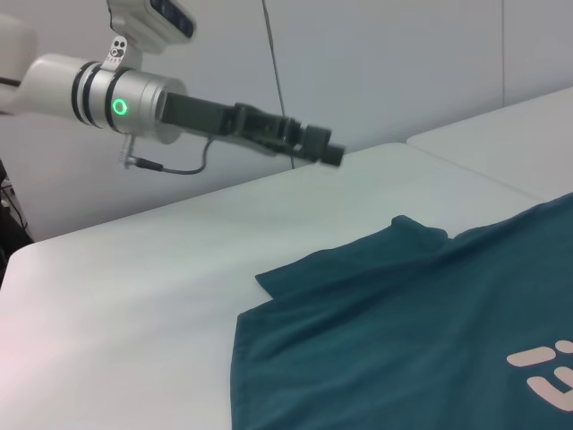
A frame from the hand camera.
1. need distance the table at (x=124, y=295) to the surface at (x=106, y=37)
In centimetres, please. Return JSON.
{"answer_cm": 35.4}
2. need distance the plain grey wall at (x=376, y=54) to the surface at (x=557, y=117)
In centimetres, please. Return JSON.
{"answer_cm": 28.7}
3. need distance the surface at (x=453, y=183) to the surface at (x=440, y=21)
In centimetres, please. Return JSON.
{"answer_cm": 32.7}
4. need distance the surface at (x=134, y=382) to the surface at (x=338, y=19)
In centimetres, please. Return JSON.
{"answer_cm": 59.9}
